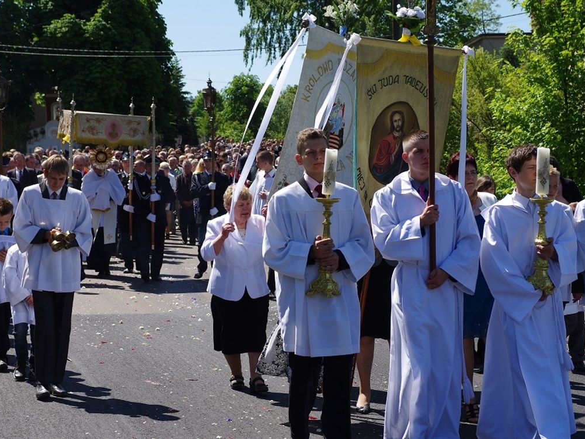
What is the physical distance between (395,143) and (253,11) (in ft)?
125

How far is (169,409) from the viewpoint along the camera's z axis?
7707 millimetres

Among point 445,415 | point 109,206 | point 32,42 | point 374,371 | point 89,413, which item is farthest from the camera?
point 32,42

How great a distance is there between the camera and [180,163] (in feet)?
82.9

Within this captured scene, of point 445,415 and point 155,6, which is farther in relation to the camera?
point 155,6

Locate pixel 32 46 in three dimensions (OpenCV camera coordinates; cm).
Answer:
(-1445, -960, 5155)

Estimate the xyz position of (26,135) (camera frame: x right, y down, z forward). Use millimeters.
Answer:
(-15558, -4926, 54179)

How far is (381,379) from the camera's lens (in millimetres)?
8786

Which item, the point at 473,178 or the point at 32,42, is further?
the point at 32,42

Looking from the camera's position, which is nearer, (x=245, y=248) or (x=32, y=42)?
(x=245, y=248)

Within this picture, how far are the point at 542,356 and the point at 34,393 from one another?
4.54 m

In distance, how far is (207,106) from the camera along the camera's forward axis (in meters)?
21.9

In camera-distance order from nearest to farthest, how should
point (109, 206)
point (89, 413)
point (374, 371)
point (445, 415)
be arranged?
point (445, 415) < point (89, 413) < point (374, 371) < point (109, 206)

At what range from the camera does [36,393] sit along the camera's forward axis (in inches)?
324

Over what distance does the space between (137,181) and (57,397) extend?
886 cm

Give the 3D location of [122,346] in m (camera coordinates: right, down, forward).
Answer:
(-1.92, 1.43, 10.43)

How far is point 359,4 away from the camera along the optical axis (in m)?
40.0

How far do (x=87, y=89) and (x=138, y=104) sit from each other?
2.96m

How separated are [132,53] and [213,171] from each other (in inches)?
1358

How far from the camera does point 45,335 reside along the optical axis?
8.12 metres

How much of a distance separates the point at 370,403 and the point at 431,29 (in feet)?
10.9

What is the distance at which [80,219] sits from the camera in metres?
8.42

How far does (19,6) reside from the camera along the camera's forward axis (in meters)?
53.0
